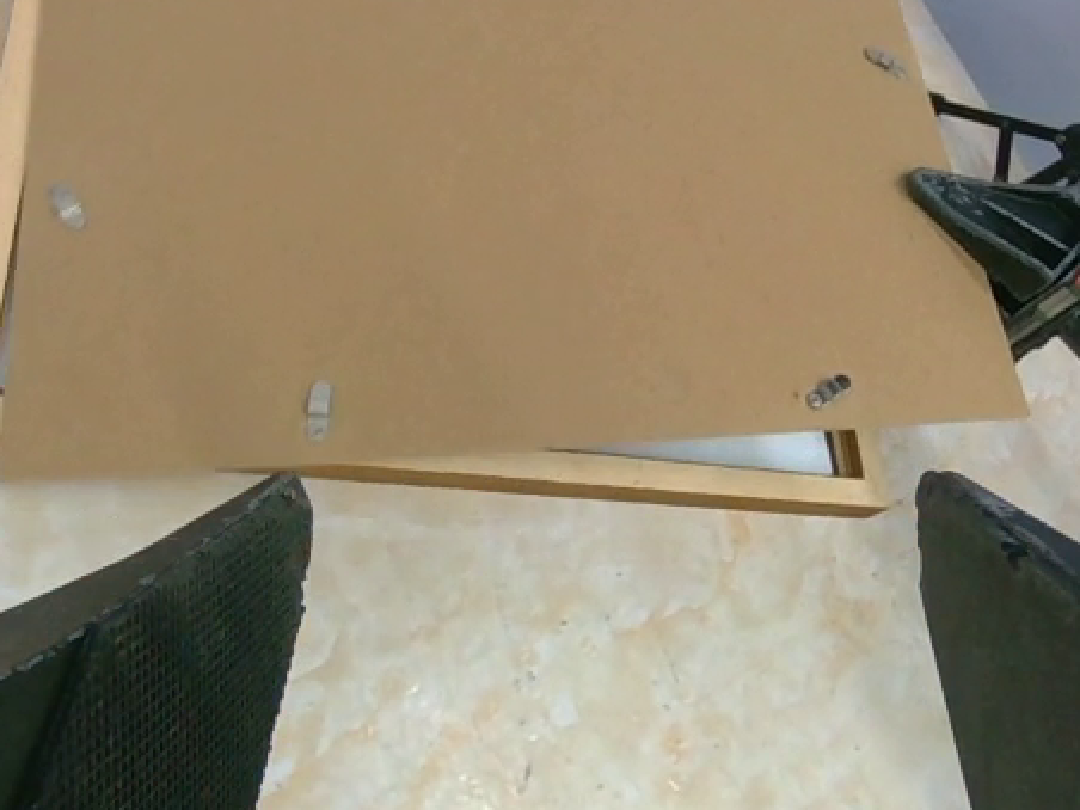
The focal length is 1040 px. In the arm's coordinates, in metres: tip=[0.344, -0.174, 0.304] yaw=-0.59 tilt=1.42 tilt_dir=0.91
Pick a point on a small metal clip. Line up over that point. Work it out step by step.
Small metal clip: pixel (318, 390)
Where the gripper would land: (252, 780)
Offset right in the picture ≈ -0.008 m, ignoring height (the point only appears right of the landing spot because of the viewpoint)
Offset up in the picture ≈ 0.131 m
Picture right, in the arm's axes = (cos(yaw), sin(yaw)) = (cos(-0.59), sin(-0.59)) = (0.831, -0.556)
Picture up, in the arm's axes = (-sin(yaw), cos(yaw)) = (0.556, 0.831)
Move = offset right * picture right + offset up * picture up = -0.008 * (0.831, -0.556) + 0.131 * (0.556, 0.831) = (0.066, 0.113) m
Goal = tip + move = (0.344, -0.174) + (0.066, 0.113) = (0.410, -0.061) m
Length of the move = sqrt(0.066^2 + 0.113^2) = 0.131 m
Lined up already (within 0.02 m)? 0.131 >= 0.02, so no
